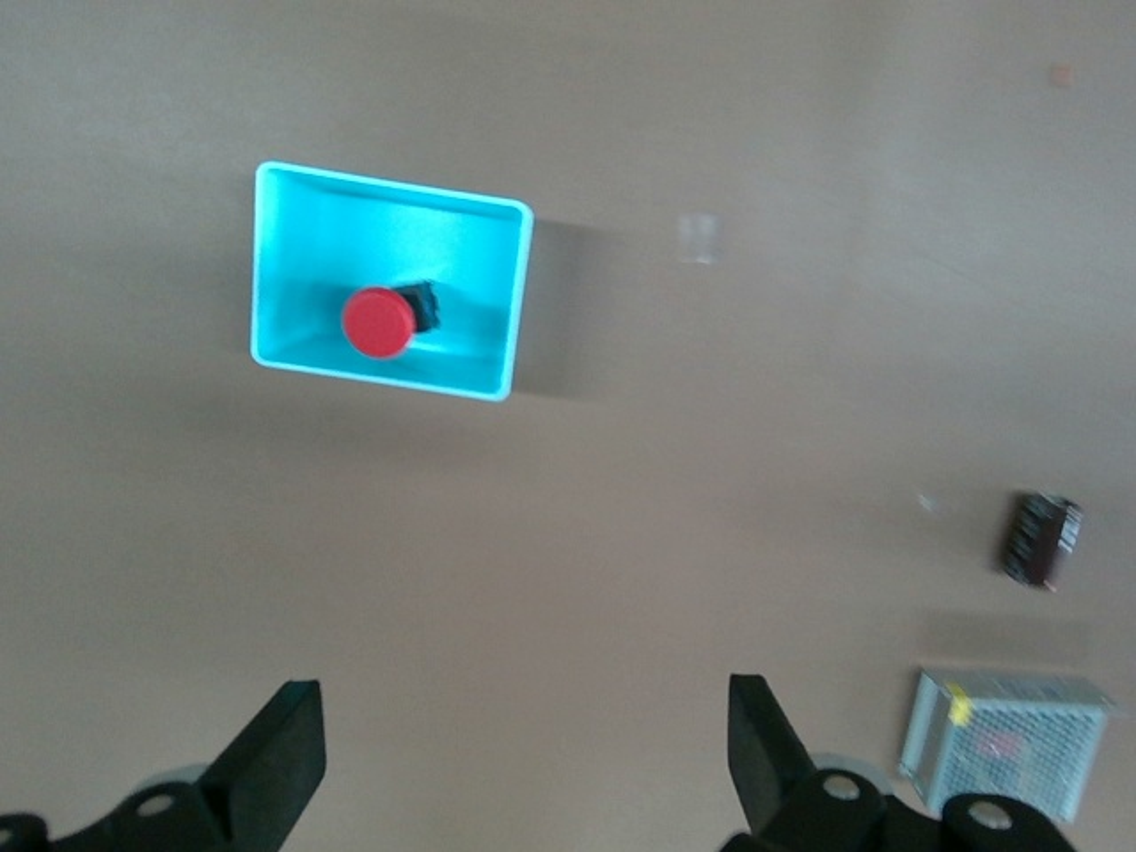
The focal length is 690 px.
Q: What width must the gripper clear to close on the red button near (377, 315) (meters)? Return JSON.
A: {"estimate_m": 0.039}
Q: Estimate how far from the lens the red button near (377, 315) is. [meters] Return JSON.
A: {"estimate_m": 0.374}
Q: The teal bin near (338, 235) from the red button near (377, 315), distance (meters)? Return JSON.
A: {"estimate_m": 0.100}
